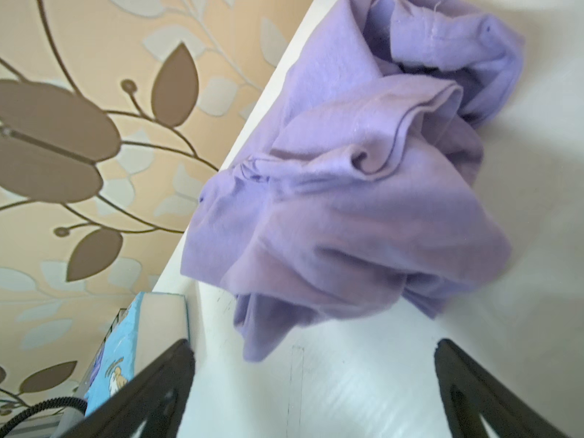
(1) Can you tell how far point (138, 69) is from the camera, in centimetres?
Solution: 34.9 centimetres
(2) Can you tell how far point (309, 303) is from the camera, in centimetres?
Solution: 9.9 centimetres
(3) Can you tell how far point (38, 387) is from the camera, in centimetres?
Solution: 55.7 centimetres
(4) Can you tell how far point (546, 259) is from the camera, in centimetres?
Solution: 10.2 centimetres
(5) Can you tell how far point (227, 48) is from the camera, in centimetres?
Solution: 37.8 centimetres
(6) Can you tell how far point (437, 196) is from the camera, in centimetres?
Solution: 8.7 centimetres
